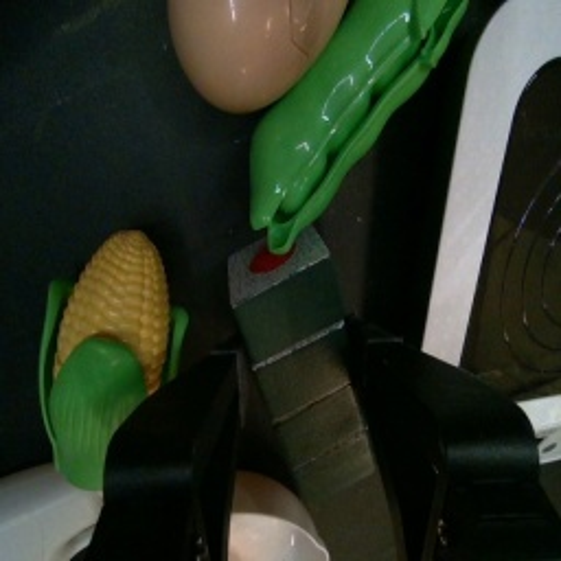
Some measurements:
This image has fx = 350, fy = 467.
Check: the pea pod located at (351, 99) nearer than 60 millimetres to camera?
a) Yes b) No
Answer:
b
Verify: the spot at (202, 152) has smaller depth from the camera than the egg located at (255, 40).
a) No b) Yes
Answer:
a
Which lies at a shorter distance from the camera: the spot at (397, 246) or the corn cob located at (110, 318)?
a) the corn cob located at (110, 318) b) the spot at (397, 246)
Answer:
a
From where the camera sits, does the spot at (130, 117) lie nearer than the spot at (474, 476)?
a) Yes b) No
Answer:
b
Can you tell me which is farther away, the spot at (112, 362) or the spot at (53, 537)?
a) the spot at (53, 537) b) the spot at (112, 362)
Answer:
a
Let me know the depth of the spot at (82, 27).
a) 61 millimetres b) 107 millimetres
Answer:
b
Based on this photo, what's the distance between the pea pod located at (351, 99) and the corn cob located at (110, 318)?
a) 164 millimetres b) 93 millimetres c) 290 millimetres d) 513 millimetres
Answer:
b
